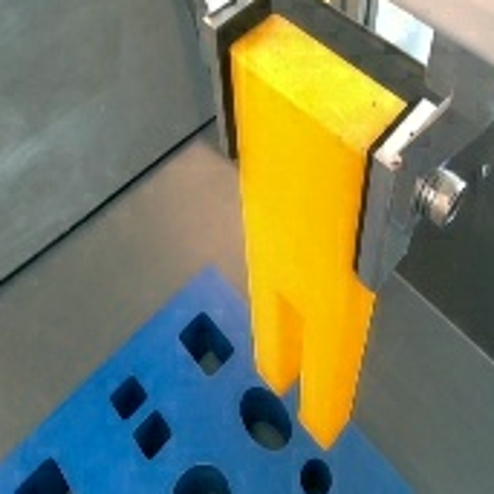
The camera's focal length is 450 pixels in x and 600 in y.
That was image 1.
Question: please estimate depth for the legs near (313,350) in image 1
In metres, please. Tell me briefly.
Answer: Its depth is about 0.175 metres.

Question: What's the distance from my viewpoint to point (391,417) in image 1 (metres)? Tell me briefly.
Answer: 0.376 metres or so.

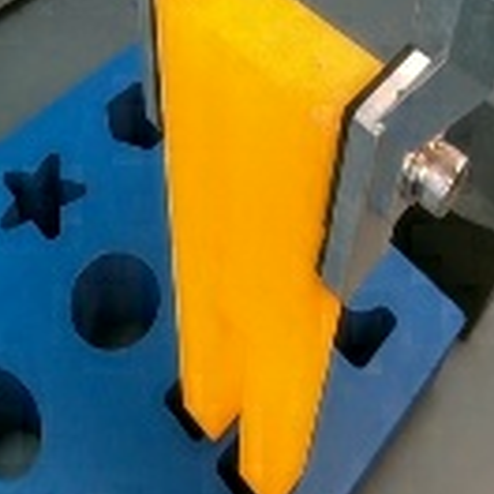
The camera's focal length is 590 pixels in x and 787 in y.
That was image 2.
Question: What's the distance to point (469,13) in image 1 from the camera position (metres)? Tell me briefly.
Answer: Its depth is about 0.072 metres.

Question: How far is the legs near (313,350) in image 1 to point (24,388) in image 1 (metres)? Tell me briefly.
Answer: Estimated: 0.337 metres.

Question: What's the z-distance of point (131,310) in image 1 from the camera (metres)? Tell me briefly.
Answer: I'd estimate 0.450 metres.

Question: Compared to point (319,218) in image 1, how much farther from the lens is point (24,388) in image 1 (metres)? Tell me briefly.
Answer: My estimate is 0.285 metres.

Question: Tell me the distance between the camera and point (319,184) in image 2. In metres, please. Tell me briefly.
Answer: The depth is 0.117 metres.

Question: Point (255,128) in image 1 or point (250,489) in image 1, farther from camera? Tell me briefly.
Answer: That would be point (250,489) in image 1.

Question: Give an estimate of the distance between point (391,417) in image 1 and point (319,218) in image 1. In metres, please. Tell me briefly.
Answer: ~0.291 metres

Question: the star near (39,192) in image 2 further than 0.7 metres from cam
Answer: no

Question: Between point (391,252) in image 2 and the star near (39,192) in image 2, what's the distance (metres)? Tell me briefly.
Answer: About 0.186 metres.

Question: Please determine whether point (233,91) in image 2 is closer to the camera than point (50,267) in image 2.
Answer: yes

